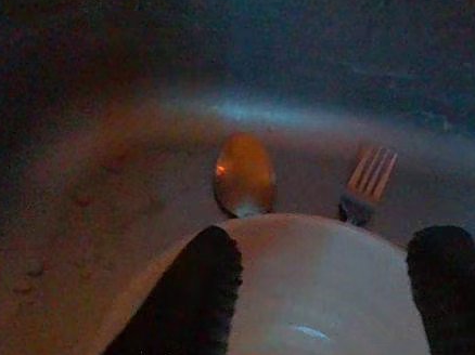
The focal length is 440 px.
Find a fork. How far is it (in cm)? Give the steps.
Location: (362, 196)
Edges: (350, 178), (383, 192)
Size in the image = √((383 - 350)² + (192 - 178)²) = 36 px
Physical size ≈ 2.5 cm
Depth = focal length × physical size / size in the image = 440 × 2.5 / 36 = 30.6 cm
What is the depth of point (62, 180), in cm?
24.3
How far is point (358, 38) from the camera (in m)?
0.26
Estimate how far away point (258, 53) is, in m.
0.27
